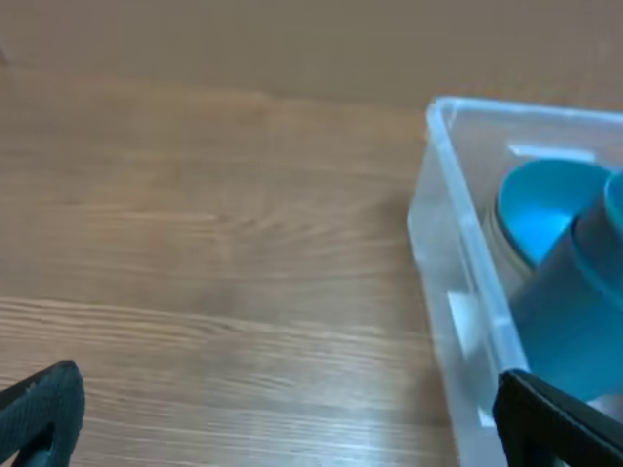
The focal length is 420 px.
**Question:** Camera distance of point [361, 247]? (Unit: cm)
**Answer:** 44.5 centimeters

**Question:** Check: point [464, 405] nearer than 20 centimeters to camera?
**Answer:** no

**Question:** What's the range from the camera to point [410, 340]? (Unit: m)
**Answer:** 0.380 meters

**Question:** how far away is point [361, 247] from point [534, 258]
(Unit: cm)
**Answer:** 16.3 centimeters

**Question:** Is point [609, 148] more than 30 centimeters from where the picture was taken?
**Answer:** yes

